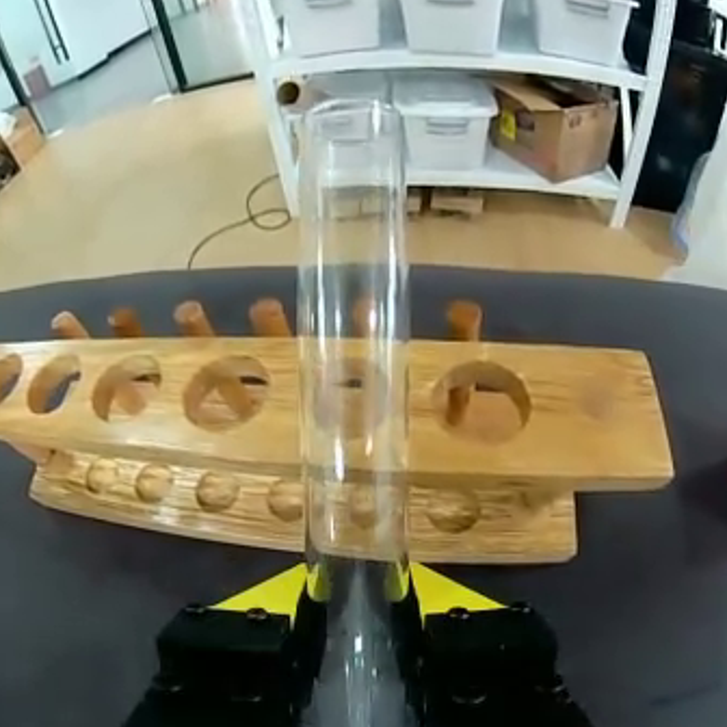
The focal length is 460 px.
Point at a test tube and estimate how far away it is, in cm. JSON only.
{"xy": [353, 271], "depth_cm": 9.1}
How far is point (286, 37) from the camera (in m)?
0.99
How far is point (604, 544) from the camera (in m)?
0.16
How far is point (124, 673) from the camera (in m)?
0.14
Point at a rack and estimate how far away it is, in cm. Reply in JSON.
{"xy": [273, 65], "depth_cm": 100.1}
